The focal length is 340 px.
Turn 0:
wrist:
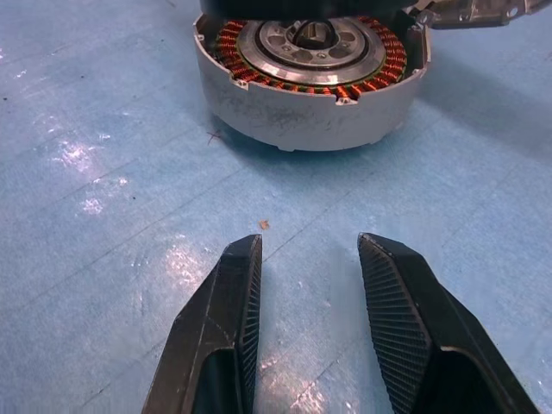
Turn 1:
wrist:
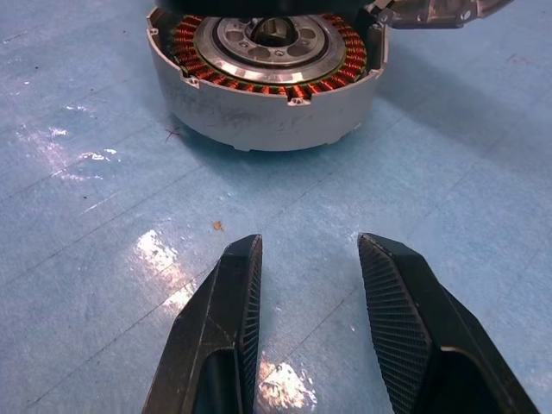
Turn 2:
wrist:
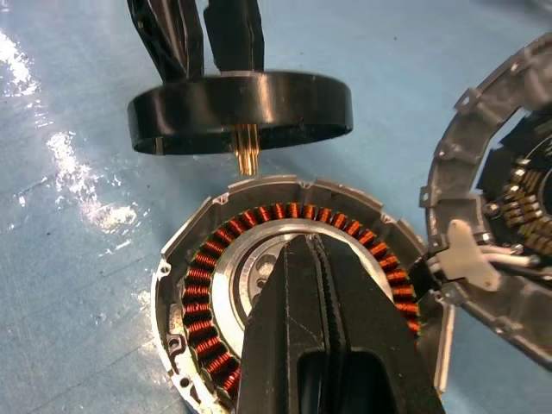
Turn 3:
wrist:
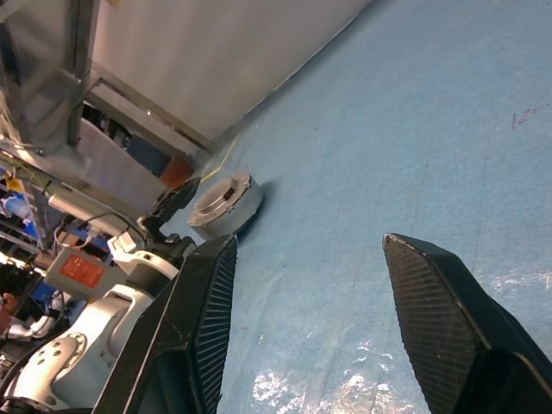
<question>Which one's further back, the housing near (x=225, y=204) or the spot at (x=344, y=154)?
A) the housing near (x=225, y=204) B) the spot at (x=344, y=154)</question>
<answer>A</answer>
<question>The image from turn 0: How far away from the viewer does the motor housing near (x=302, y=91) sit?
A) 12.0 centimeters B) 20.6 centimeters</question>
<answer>A</answer>
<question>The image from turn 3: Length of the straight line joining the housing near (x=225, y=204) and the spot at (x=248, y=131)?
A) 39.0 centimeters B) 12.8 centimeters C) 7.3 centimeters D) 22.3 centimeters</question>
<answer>A</answer>
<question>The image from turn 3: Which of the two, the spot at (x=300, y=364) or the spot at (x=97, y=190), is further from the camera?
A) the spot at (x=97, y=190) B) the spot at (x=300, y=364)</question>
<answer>A</answer>
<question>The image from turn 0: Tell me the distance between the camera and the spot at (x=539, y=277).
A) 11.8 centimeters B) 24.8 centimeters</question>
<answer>A</answer>
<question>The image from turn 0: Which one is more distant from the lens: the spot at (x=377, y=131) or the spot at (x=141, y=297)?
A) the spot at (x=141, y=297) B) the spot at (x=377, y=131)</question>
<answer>B</answer>
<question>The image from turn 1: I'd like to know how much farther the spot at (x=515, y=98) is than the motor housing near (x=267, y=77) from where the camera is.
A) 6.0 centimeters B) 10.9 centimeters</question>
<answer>A</answer>
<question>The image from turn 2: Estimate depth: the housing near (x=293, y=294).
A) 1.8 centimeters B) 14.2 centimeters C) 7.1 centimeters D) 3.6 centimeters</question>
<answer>C</answer>
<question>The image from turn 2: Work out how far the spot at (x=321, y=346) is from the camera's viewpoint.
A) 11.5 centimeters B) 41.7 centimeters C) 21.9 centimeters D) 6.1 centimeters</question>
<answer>D</answer>
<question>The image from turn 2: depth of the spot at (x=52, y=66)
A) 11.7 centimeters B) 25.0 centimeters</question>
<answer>B</answer>
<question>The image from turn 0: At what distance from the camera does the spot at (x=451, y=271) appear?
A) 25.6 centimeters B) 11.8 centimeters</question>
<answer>B</answer>
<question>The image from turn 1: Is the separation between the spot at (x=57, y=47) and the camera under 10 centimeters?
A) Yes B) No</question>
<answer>B</answer>
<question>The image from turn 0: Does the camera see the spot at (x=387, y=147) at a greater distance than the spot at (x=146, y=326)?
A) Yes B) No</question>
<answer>A</answer>
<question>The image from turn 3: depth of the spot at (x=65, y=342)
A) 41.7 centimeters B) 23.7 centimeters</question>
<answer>B</answer>
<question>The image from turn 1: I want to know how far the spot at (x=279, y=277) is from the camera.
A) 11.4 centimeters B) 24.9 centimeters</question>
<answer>A</answer>
